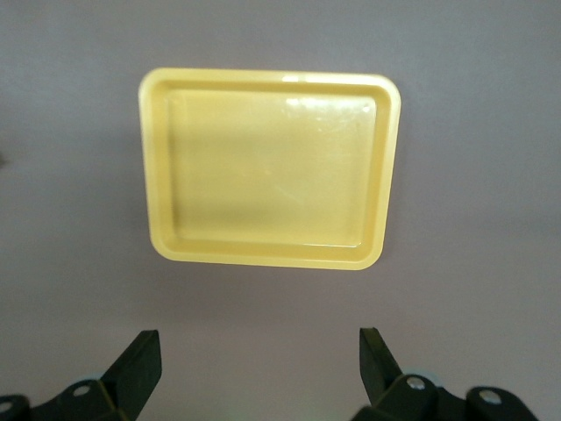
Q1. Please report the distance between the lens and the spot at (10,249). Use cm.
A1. about 53.8 centimetres

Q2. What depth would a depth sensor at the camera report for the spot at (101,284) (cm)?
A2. about 54.7 centimetres

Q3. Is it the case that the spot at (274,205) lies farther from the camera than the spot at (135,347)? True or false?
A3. true

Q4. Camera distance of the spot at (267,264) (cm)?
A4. about 49.3 centimetres

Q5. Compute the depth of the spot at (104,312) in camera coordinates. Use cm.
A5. about 56.1 centimetres

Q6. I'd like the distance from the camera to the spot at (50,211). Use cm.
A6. about 51.6 centimetres

